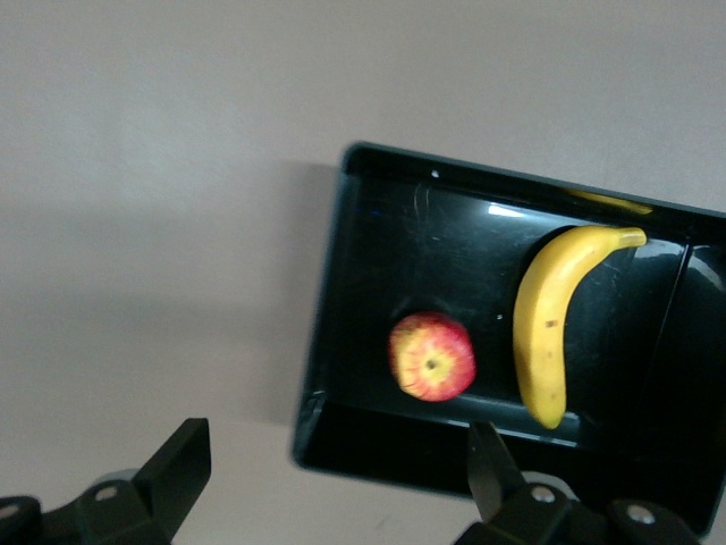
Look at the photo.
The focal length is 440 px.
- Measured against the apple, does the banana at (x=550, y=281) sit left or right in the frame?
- right
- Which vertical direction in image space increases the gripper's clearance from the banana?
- down
